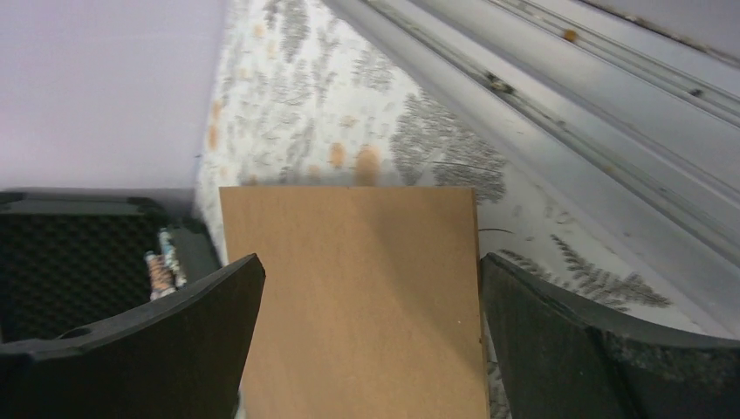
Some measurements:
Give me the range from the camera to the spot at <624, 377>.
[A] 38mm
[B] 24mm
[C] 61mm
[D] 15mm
[C]
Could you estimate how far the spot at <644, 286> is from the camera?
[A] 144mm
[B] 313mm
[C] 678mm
[A]
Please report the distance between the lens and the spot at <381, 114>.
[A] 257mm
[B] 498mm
[A]
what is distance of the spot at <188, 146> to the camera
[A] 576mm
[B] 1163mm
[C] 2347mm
[A]
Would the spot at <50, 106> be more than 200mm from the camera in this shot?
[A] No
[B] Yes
[B]
